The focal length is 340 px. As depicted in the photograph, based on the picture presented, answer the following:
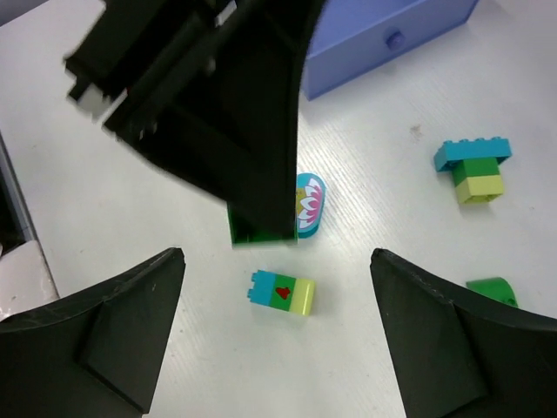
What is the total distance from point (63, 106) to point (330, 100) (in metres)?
0.351

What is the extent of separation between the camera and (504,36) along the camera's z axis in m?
0.406

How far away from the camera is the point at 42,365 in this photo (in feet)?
0.205

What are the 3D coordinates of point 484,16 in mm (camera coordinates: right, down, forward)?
(257, -235, 417)

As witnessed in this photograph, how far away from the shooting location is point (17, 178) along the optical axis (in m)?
0.428

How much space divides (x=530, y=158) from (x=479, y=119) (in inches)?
2.60

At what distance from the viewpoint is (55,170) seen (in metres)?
0.425

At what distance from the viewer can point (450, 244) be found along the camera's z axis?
1.133ft

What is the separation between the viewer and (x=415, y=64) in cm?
40.9

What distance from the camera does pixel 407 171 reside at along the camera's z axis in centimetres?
37.2

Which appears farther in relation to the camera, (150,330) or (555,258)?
(555,258)

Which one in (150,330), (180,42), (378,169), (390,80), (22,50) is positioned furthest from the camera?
(22,50)

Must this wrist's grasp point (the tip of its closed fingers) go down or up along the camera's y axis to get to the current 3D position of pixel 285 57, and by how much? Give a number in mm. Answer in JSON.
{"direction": "up", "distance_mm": 65}

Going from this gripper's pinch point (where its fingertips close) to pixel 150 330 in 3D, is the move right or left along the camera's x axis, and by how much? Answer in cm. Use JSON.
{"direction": "left", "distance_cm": 4.1}

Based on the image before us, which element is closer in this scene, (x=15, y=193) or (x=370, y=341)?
(x=370, y=341)

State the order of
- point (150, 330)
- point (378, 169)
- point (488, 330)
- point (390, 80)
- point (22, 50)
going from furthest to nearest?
point (22, 50) → point (390, 80) → point (378, 169) → point (150, 330) → point (488, 330)

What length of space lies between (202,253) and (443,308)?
0.315 m

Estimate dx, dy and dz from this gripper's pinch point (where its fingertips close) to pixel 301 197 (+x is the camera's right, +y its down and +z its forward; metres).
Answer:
(0.026, -0.031, 0.195)

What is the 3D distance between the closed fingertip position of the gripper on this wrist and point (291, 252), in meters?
0.215

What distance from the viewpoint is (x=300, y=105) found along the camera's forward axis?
411 mm

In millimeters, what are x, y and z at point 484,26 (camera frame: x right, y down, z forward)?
(255, -221, 413)

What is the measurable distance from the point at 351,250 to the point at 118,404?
0.290 meters

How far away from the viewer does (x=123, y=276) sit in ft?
0.354

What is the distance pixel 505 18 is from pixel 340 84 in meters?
0.217

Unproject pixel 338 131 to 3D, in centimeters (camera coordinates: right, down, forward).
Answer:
(7.3, -8.8, 39.6)

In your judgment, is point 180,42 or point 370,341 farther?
point 370,341

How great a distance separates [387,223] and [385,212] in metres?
0.012
